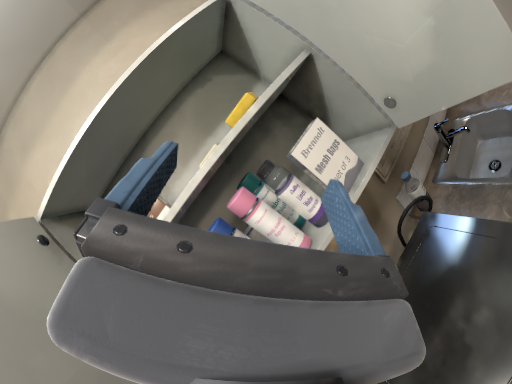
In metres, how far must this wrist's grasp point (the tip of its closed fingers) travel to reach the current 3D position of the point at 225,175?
0.551

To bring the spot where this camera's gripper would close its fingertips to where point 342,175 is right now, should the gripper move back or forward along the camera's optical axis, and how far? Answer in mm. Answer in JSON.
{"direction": "forward", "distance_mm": 332}

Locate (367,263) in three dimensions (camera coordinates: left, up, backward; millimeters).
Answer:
(-41, -26, -70)

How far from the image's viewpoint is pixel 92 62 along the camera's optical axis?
1.924ft

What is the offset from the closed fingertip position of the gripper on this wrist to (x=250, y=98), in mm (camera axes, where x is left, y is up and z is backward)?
(11, 185, -281)

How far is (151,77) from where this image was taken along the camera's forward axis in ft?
1.472

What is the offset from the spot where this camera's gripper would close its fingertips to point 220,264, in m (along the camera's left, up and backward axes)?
(0.009, -0.034, 0.096)

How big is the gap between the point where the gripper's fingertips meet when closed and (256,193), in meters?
0.401

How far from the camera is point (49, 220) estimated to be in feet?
1.184

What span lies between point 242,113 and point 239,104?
21mm

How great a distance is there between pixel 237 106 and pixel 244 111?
19 millimetres

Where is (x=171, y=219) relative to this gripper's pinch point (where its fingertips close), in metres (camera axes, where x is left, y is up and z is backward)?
(0.166, -0.068, -0.252)

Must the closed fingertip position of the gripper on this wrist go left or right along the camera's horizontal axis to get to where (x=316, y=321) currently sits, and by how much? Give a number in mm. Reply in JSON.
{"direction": "right", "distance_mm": 17}

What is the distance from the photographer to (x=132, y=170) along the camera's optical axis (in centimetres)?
10.0

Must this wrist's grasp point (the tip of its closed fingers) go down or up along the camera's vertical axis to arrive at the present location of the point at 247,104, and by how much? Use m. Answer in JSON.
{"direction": "up", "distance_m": 0.174}

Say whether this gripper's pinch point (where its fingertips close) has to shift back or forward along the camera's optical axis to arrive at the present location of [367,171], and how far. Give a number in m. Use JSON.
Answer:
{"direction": "forward", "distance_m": 0.316}

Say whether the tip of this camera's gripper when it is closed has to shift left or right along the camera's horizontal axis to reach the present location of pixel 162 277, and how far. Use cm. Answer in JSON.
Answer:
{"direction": "left", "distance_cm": 2.3}

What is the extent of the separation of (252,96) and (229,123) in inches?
3.15

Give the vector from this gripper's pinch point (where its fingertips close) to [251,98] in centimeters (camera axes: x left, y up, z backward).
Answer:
(0.8, 18.5, -28.0)

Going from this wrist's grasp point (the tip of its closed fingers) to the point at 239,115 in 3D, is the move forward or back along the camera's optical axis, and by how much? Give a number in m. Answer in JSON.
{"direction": "forward", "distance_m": 0.302}
